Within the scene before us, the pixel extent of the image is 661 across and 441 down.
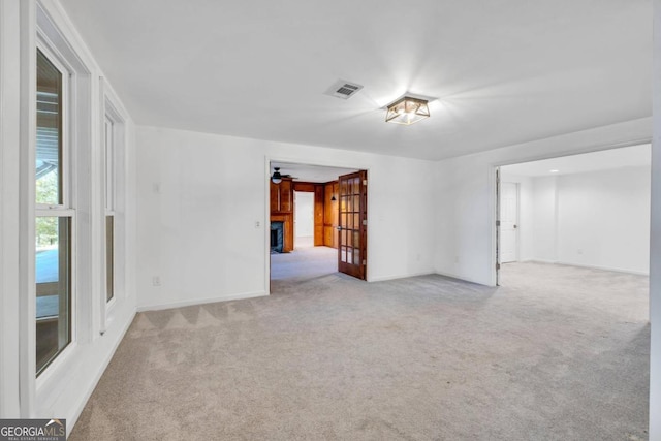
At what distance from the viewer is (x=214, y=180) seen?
3.94 metres

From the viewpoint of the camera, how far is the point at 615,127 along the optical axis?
3.39 meters

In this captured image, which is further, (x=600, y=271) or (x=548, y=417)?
(x=600, y=271)

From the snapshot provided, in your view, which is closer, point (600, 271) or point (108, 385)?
point (108, 385)

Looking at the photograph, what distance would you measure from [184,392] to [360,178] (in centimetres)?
414

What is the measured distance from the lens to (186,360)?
2389mm

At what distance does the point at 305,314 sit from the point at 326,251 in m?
5.88

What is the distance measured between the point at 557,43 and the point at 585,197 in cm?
679

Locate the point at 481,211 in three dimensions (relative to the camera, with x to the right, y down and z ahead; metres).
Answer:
(2.61, -0.16, 4.96)

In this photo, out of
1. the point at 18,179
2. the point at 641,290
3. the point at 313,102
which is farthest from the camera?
the point at 641,290

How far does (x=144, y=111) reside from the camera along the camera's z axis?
10.0 ft

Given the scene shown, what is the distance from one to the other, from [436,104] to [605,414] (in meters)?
2.64

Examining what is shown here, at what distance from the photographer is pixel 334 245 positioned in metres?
10.5

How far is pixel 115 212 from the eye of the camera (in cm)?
303

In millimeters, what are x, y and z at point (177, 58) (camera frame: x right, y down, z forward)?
(-1078, -1139, 2023)

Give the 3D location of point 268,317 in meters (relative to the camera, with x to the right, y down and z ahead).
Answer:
(-0.73, 1.14, 3.37)

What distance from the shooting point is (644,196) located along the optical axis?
5.94 meters

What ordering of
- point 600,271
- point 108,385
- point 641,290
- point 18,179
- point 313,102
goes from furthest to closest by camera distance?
point 600,271, point 641,290, point 313,102, point 108,385, point 18,179

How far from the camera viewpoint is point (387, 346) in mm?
2668

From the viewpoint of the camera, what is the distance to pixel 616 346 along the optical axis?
2.66 meters

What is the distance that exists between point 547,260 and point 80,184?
9.12 meters

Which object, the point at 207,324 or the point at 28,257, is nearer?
the point at 28,257

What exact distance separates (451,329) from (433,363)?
0.80 m
